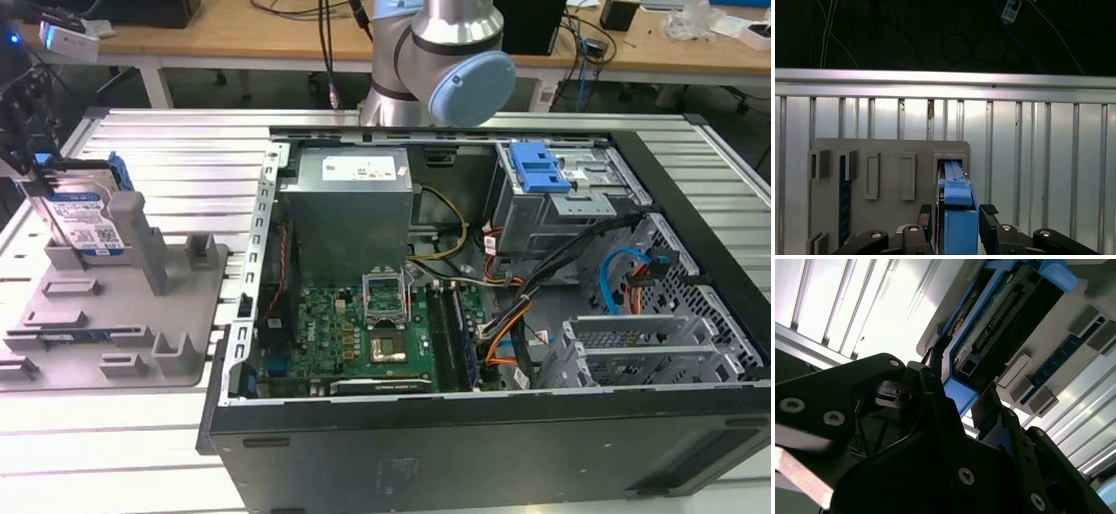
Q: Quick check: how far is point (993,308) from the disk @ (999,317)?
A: 0.3 inches
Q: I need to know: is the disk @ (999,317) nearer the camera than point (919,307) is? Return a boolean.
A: true
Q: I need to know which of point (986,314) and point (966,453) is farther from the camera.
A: point (986,314)
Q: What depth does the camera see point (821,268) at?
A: 9.3 inches
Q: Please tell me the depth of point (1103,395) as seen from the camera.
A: 12.5 inches
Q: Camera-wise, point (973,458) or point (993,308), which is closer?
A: point (973,458)
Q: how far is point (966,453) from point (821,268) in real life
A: 10.6 inches
